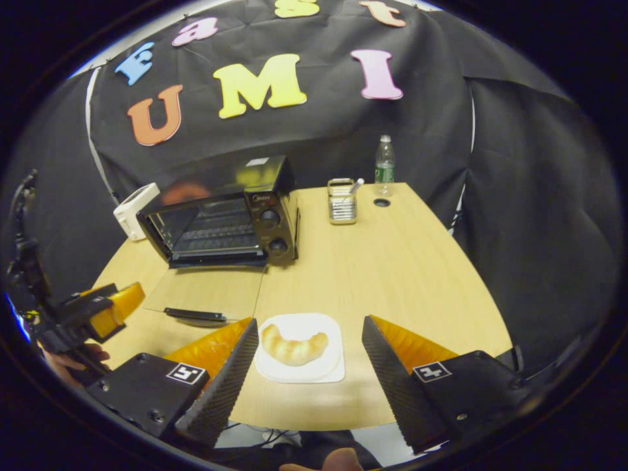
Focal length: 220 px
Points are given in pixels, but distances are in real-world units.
- Any idea how far the spot at (390, 335) is from the spot at (356, 261)?
- 33.0 cm
- How far into the scene is the spot at (313, 395), counting from the camera?
- It's about 21.4 cm away.
- how far away is the spot at (390, 335) from the camera in this shot
- About 10.7 cm from the camera.
- Please report the distance between the lens and the spot at (180, 103).
- Looks like 58.4 cm.
- What's the depth of the spot at (356, 261) in this frame?
- It's roughly 43.5 cm from the lens.
- I want to know how far the spot at (461, 130) is from the camera.
- That's 68.2 cm.
